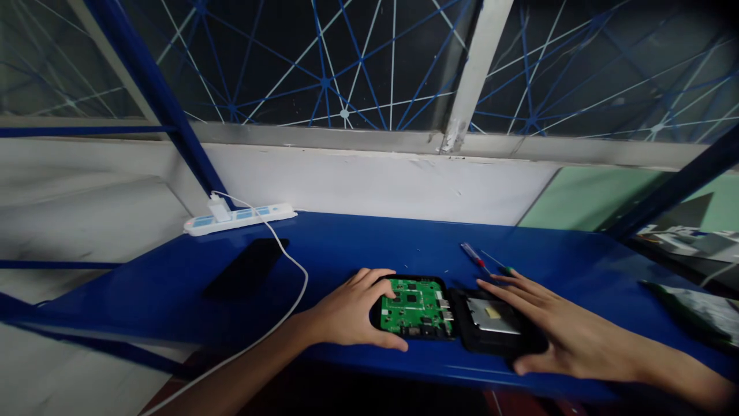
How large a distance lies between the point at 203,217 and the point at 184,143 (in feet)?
0.801

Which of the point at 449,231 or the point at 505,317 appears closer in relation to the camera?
the point at 505,317

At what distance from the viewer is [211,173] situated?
0.502 m

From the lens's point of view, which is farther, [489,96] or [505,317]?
[489,96]

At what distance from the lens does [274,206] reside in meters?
0.539

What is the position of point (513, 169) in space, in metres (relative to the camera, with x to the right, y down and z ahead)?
(0.341, -0.120, 0.452)

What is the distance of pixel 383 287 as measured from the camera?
0.886 ft

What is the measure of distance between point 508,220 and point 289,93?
74.8cm

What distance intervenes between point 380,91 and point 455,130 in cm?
21.7

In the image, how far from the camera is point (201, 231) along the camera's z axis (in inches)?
17.21

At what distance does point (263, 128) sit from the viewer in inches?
19.99

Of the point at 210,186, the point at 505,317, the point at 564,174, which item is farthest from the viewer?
the point at 210,186

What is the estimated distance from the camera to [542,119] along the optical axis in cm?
47.0

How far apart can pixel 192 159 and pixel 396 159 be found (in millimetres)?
530

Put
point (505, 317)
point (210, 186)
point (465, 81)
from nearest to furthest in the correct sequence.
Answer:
point (505, 317) → point (465, 81) → point (210, 186)

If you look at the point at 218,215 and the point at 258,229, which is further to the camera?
the point at 258,229

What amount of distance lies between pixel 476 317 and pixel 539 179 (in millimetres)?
453

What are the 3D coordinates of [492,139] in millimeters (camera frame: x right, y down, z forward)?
(321, -242, 502)

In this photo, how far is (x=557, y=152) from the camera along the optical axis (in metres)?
0.491

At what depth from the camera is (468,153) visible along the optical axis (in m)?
0.531

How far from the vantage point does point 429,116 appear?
1.530 feet

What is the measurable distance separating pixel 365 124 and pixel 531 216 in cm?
56.7

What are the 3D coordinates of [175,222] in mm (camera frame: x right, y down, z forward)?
(-711, 80, 634)
